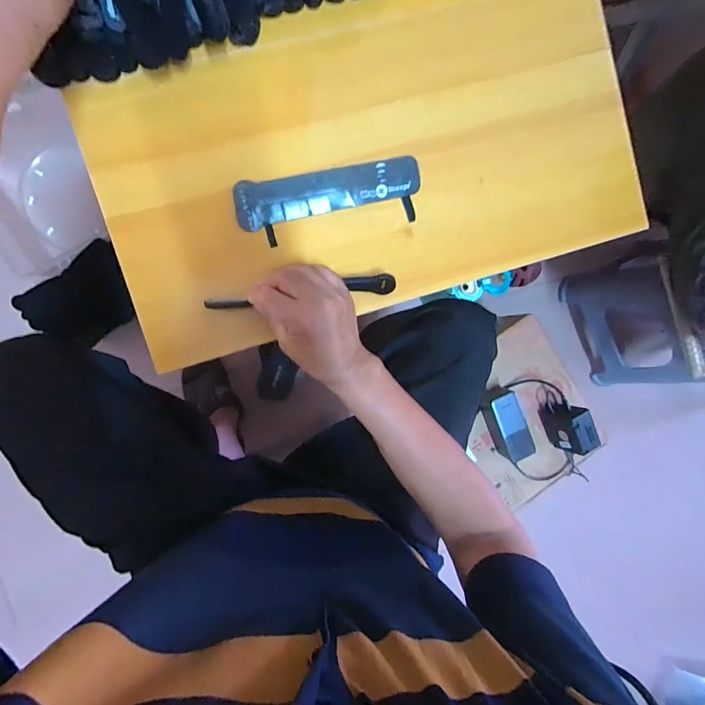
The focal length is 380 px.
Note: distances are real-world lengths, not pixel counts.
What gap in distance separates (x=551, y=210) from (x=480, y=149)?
0.347 ft

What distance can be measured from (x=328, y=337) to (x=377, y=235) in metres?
0.144

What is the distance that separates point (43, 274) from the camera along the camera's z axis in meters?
0.737

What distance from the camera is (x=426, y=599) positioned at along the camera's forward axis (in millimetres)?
306

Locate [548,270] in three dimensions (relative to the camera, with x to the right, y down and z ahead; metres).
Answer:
(0.507, -0.211, 0.993)

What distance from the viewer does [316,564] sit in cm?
32.5

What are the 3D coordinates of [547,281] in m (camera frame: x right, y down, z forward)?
(0.509, -0.185, 1.006)

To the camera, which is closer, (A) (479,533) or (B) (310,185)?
(A) (479,533)

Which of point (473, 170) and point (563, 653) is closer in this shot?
point (563, 653)

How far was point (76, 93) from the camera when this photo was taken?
0.369 metres

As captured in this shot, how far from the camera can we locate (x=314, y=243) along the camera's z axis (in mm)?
414

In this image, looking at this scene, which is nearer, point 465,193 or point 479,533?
point 479,533

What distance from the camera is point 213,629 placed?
235mm

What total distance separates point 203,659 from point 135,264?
341mm

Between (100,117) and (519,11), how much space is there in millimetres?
481

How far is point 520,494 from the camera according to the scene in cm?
76.5

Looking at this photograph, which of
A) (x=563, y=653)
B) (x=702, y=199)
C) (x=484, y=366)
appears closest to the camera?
(x=563, y=653)

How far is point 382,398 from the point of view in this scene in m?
0.384

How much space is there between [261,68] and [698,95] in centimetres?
68.3

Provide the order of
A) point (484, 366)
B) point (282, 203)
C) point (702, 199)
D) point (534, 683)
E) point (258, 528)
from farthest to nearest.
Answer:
point (702, 199) → point (484, 366) → point (282, 203) → point (258, 528) → point (534, 683)

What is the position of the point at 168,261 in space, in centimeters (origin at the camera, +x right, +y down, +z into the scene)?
(-18.9, -9.3, 38.7)

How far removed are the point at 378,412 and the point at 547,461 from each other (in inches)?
21.60

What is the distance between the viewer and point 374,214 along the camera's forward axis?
424 millimetres
